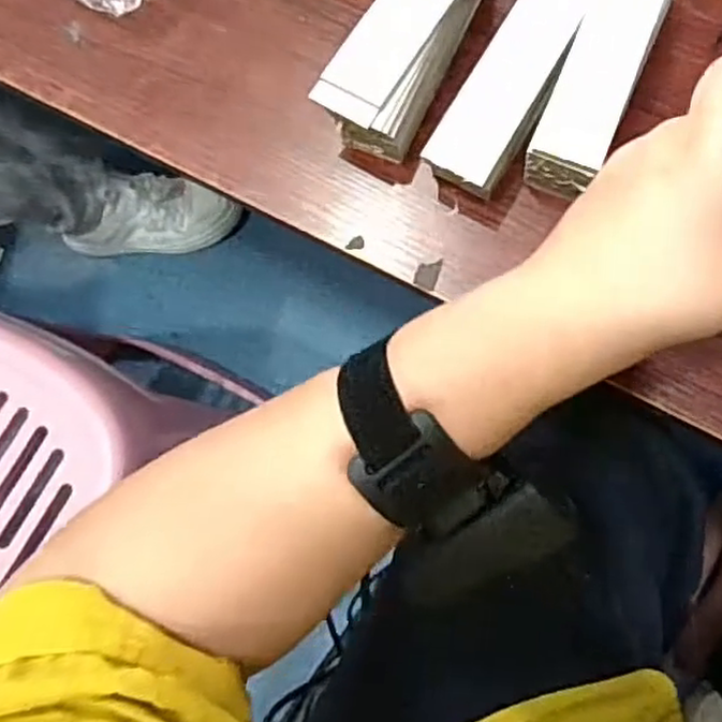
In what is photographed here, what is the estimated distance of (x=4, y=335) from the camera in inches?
26.61

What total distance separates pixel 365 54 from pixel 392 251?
9.2cm

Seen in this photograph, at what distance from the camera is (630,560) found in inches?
16.97

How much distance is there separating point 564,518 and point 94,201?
0.836 m

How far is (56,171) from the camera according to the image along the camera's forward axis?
0.994 meters

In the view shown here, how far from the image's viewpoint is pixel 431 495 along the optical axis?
10.74 inches

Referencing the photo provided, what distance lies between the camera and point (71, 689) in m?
0.239

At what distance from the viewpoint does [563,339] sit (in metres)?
0.247

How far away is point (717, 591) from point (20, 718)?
0.696 meters

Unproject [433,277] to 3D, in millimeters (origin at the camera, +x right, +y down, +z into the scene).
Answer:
(38, -42, 345)

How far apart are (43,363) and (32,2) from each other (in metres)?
0.323

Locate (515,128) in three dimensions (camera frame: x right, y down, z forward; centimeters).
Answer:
(7.3, -10.7, 31.8)

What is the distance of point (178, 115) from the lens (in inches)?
15.35

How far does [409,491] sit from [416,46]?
20.0 cm

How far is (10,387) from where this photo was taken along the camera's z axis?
67.4 cm

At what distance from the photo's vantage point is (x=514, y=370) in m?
0.252

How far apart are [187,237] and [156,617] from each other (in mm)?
949

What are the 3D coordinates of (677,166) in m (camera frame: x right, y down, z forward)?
(0.112, -0.068, 0.233)
